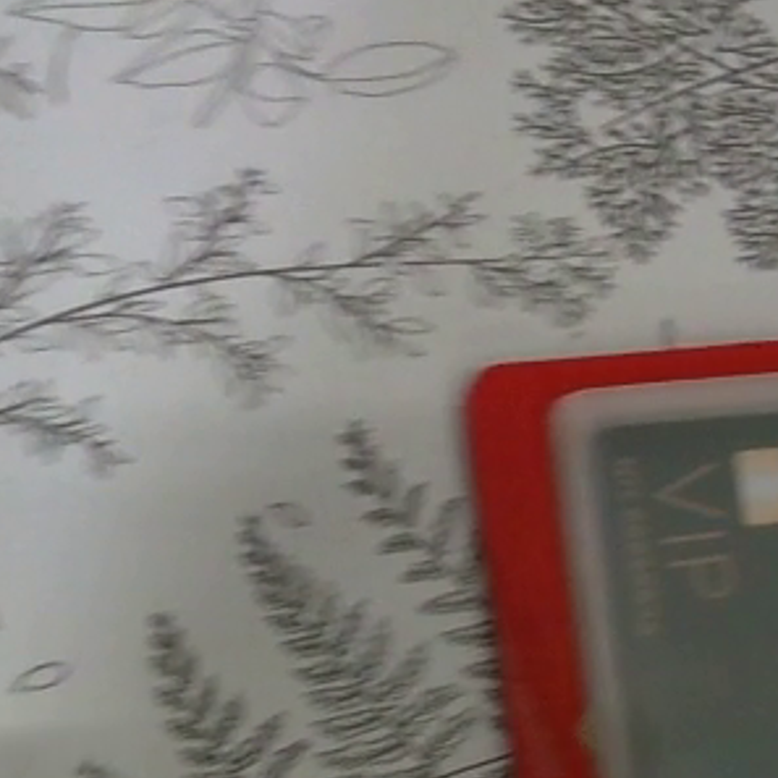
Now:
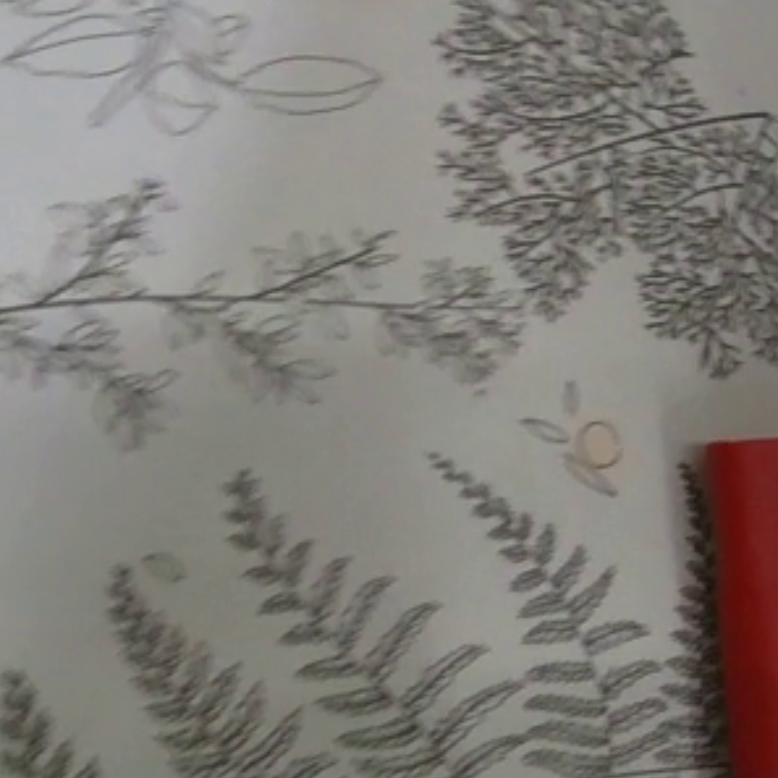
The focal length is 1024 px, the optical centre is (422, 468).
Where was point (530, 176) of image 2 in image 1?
[607, 129]
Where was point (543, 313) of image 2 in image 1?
[632, 255]
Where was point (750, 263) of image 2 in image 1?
out of view
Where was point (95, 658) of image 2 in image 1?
[233, 600]
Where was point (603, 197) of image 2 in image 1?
[684, 141]
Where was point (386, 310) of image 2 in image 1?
[478, 265]
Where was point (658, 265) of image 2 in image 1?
[746, 200]
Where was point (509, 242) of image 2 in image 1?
[592, 192]
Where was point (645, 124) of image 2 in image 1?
[720, 67]
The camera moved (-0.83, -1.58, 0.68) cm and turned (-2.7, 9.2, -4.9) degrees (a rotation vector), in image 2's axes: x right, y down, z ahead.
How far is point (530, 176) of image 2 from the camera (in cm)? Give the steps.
Same point in image 1: (607, 129)
Lens distortion: small
Corrected for the turn = (607, 129) rotated by (2.7, -9.2, 4.9) degrees = (473, 91)
Shift in y = 91 - 176 = -85 px
Pixels from centre = 91 - 468 = -377 px
Depth = (focal length * move down - pixels from centre * move ahead) / shift = (1024 * (-1.58) - (-377) * 0.68) / (-85) = (-1617.92 - (-256.36)) / (-85) = -1361.56 / (-85) = 16.0 cm
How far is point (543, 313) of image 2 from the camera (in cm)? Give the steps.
Same point in image 1: (632, 255)
Lens distortion: small
Corrected for the turn = (632, 255) rotated by (2.7, -9.2, 4.9) degrees = (485, 221)
Shift in y = 221 - 313 = -92 px
Pixels from centre = 221 - 468 = -247 px
Depth = (focal length * move down - pixels from centre * move ahead) / shift = (1024 * (-1.58) - (-247) * 0.68) / (-92) = (-1617.92 - (-167.96)) / (-92) = -1449.96 / (-92) = 15.8 cm
